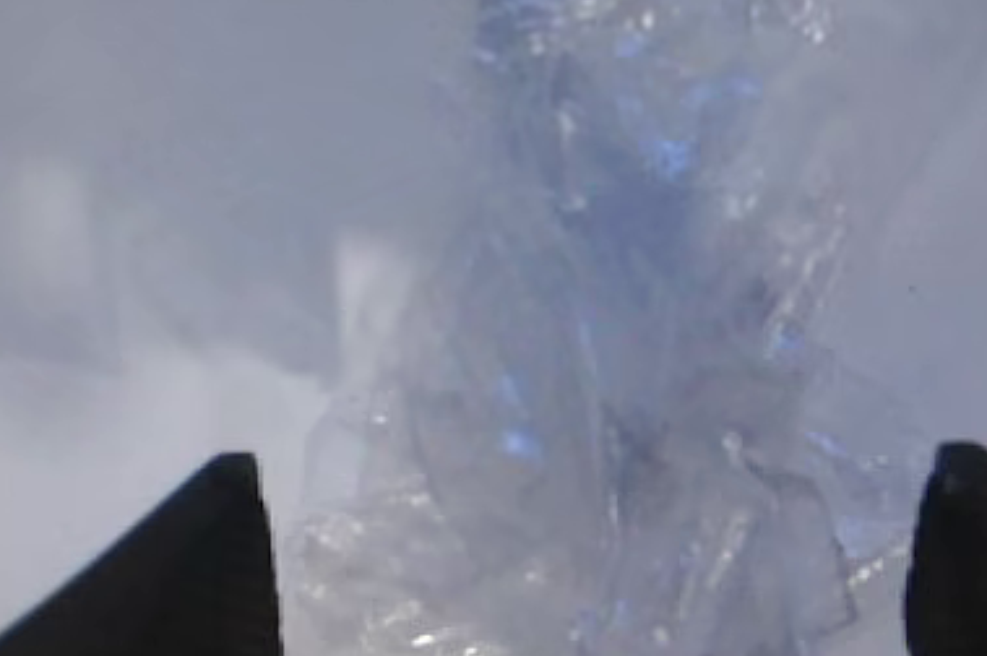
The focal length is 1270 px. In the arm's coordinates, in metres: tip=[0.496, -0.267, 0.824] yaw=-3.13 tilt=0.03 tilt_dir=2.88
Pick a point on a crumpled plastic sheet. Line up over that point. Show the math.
Crumpled plastic sheet: pixel (621, 425)
Spot straight below the gripper: (575, 313)
Gap right in the image: about 0.006 m
Gap up in the image: about -0.015 m
Image right, in the arm's axes = (cos(yaw), sin(yaw)) = (cos(-3.13), sin(-3.13)) = (-1.000, -0.012)
Image up, in the arm's axes = (-sin(yaw), cos(yaw)) = (0.012, -1.000)
Move = gap right * image right + gap up * image up = 0.006 * (-1.000, -0.012) + (-0.015) * (0.012, -1.000) = (-0.006, 0.015) m
Goal = tip + move = (0.496, -0.267) + (-0.006, 0.015) = (0.490, -0.252) m
Length of the move = sqrt((-0.006)^2 + 0.015^2) = 0.016 m
Lined up before moving (within 0.02 m)? 0.016 < 0.02, so yes
